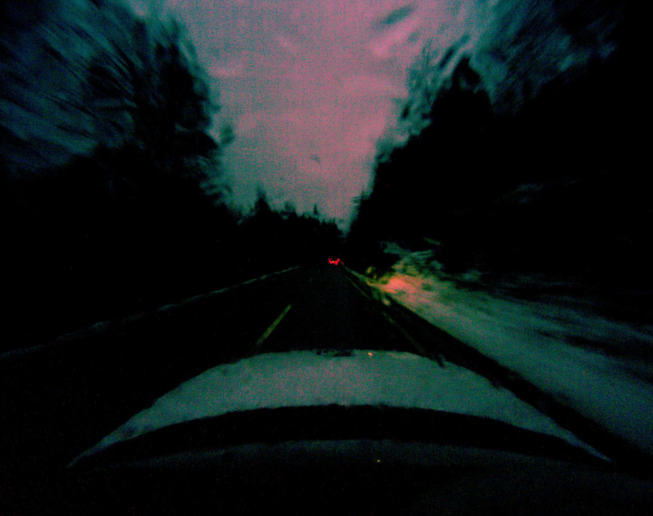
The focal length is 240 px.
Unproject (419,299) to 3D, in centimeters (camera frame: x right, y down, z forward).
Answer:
(312, 151, 863)

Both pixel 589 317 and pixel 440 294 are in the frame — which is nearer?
pixel 589 317

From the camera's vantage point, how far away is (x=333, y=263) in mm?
68124

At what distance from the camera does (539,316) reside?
4.76 metres

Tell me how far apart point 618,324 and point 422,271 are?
342 inches

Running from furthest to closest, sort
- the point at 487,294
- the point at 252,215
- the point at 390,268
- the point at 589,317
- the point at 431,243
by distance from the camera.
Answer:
the point at 252,215
the point at 431,243
the point at 390,268
the point at 487,294
the point at 589,317

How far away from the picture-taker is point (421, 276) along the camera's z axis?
1204 cm

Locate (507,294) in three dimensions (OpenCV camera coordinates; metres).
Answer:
(4.37, 0.93, 6.07)

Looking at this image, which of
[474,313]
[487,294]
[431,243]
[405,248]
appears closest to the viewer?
[474,313]

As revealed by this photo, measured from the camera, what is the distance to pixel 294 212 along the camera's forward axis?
61.2 metres

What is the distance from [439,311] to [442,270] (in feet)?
14.0

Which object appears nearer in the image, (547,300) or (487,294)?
(547,300)

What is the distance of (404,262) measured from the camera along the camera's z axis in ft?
45.4

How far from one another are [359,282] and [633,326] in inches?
526

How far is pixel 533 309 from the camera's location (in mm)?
5038

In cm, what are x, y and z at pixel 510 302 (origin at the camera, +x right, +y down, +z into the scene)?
(420, 106, 572)

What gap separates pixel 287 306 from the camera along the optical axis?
26.0ft

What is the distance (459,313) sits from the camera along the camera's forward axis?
6.51 metres

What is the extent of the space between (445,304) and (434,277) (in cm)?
345

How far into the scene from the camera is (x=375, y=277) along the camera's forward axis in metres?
14.5

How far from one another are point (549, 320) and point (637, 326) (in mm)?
1151

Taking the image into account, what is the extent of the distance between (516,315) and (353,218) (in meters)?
52.6

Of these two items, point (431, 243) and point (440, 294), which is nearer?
point (440, 294)
